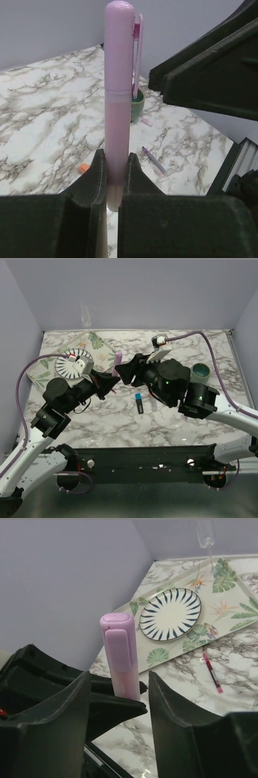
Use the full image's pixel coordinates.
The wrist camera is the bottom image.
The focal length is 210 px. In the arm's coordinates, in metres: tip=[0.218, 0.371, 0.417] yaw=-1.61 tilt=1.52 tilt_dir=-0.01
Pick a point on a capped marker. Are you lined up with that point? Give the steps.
Capped marker: pixel (121, 656)
Going straight down, the gripper lands at: (222, 759)
Error right in the image ≈ 0.003 m
Error up in the image ≈ 0.015 m
Image right, in the arm's axes = (cos(yaw), sin(yaw)) = (cos(-1.61), sin(-1.61)) = (-0.039, -0.999)
Image up, in the arm's axes = (-sin(yaw), cos(yaw)) = (0.999, -0.039)
Move = error right * image right + error up * image up = 0.003 * (-0.039, -0.999) + 0.015 * (0.999, -0.039) = (0.015, -0.004) m
Goal = tip + move = (0.218, 0.371) + (0.015, -0.004) = (0.233, 0.367) m
Length of the move = sqrt(0.015^2 + (-0.004)^2) = 0.016 m
Lined up (within 0.02 m)? 0.016 < 0.02, so yes
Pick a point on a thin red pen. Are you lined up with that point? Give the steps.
Thin red pen: pixel (212, 671)
Going straight down, the gripper lands at: (222, 759)
Error right in the image ≈ 0.029 m (measured in the arm's xy plane; from this camera angle, the point appears left of the landing spot)
Error up in the image ≈ 0.192 m
Image right, in the arm's axes = (cos(yaw), sin(yaw)) = (cos(-1.61), sin(-1.61)) = (-0.039, -0.999)
Image up, in the arm's axes = (-sin(yaw), cos(yaw)) = (0.999, -0.039)
Move = error right * image right + error up * image up = 0.029 * (-0.039, -0.999) + 0.192 * (0.999, -0.039) = (0.191, -0.036) m
Goal = tip + move = (0.218, 0.371) + (0.191, -0.036) = (0.409, 0.335) m
Length of the move = sqrt(0.191^2 + (-0.036)^2) = 0.194 m
Lined up (within 0.02 m)? 0.194 >= 0.02, so no
